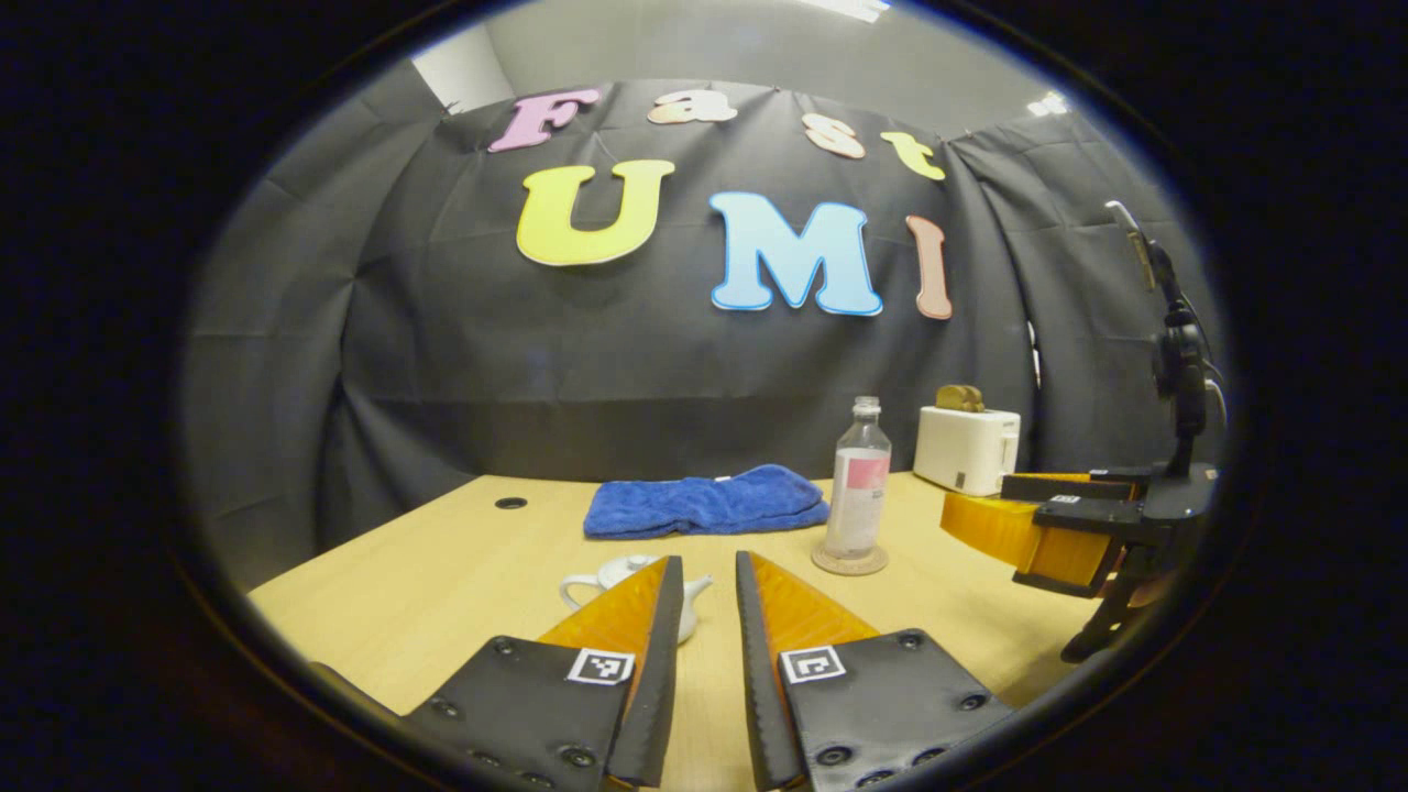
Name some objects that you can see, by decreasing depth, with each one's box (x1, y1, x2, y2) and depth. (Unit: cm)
- pink letter: [906, 216, 953, 320]; 70.5 cm
- blue letter: [710, 193, 883, 316]; 68.2 cm
- yellow letter: [517, 160, 675, 266]; 61.2 cm
- blue towel: [584, 464, 829, 539]; 52.5 cm
- white toaster: [913, 407, 1021, 496]; 51.9 cm
- round wooden coaster: [811, 542, 889, 576]; 35.2 cm
- clear bottle: [824, 396, 891, 559]; 34.7 cm
- white teapot: [559, 554, 713, 644]; 24.1 cm

